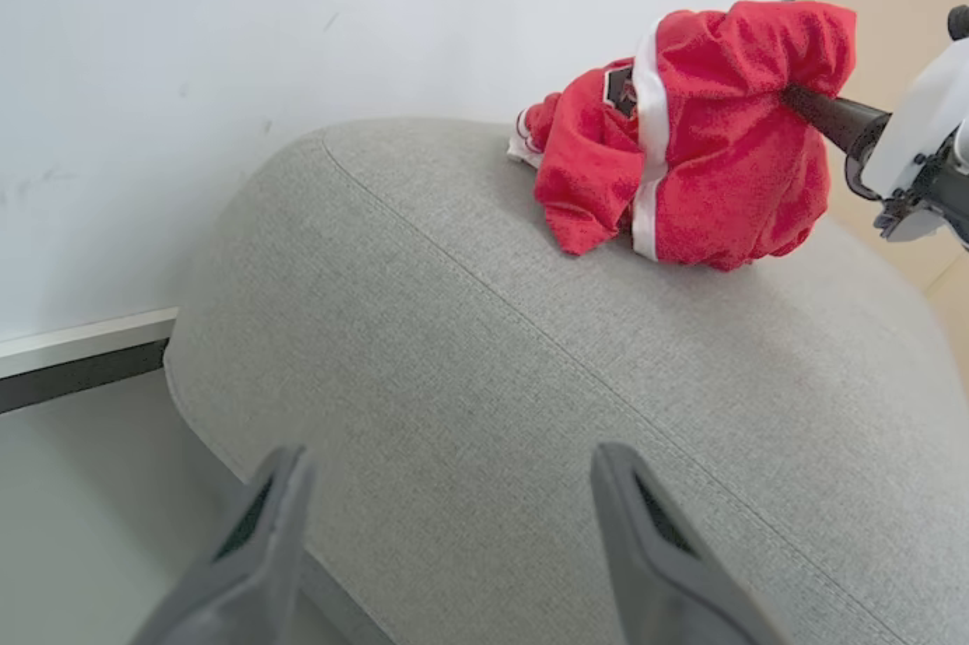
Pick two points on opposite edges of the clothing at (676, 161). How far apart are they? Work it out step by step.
Actual span ≈ 14.0 cm
Endpoints: (666, 260), (692, 11)
Span in pixels = √((692 - 666)² + (260 - 11)²) = 250 px
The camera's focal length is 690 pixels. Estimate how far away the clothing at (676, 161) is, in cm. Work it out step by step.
Depth = focal length × actual span / span in pixels = 690 × 14.0 / 250 = 38.6 cm
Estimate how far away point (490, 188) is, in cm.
42.5
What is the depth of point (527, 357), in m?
0.36
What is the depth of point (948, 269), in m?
1.39
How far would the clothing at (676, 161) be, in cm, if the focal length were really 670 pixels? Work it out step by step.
Depth = focal length × actual span / span in pixels = 670 × 14.0 / 250 = 37.5 cm
